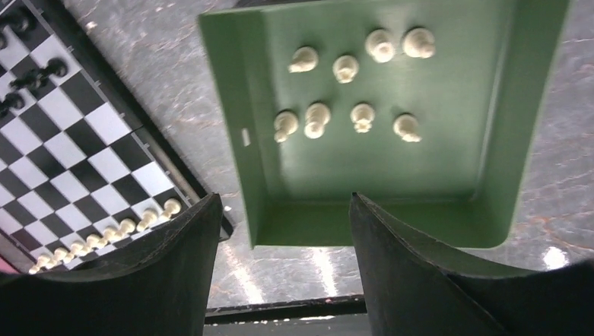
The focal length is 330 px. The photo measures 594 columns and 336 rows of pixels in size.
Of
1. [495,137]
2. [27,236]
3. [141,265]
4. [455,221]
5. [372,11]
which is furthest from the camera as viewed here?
[27,236]

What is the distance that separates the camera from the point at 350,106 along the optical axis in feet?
0.87

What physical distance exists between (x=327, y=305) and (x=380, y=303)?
0.32 meters

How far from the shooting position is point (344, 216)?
0.30 meters

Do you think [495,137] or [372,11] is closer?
[372,11]

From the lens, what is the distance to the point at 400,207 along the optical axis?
0.30m

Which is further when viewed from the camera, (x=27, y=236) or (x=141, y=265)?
(x=27, y=236)

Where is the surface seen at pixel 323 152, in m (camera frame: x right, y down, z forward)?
(0.023, -0.014, 0.291)

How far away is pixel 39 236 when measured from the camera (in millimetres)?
384

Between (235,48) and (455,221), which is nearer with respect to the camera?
(235,48)

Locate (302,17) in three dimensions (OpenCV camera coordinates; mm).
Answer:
(4, -110, 237)

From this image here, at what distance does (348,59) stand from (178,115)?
0.518 ft

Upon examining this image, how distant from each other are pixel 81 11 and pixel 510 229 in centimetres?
36.9

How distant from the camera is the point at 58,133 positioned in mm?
302

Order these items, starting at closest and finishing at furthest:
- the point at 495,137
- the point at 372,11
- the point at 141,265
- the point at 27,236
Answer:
the point at 141,265 → the point at 372,11 → the point at 495,137 → the point at 27,236

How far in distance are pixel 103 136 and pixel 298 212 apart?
0.636 ft

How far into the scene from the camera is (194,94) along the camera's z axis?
11.04 inches

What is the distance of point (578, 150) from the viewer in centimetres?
26.0

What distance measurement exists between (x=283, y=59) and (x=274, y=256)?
21.7 centimetres

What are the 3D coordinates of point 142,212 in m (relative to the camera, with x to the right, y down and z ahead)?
(-0.162, 0.047, 0.340)

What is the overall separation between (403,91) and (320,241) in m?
0.14

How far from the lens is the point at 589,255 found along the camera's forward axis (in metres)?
0.31

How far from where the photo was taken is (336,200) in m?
0.31
